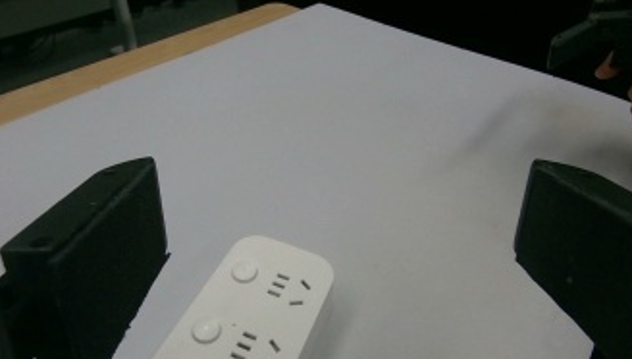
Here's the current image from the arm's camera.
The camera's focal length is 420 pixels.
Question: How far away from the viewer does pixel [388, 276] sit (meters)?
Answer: 0.290

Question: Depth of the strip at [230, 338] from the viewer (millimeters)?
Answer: 217

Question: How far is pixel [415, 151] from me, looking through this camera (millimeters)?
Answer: 407

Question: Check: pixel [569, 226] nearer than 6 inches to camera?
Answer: yes

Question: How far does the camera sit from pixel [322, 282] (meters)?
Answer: 0.248

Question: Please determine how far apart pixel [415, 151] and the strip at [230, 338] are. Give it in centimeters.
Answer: 26.2

